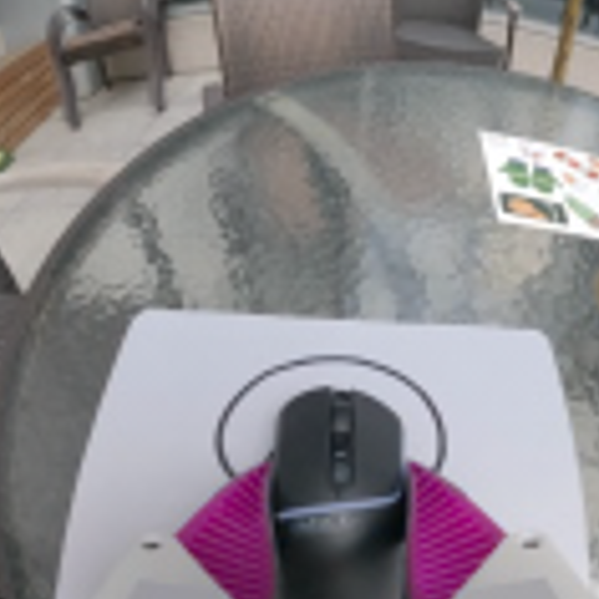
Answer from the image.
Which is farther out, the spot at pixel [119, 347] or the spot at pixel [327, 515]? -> The spot at pixel [119, 347]
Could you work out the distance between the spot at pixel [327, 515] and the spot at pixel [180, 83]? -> 296 centimeters
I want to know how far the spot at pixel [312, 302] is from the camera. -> 28 centimeters
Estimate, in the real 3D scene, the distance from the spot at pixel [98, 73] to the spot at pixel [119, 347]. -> 312 centimeters
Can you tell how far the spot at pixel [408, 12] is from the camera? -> 190 centimeters
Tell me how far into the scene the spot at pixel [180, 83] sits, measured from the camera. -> 257 centimeters
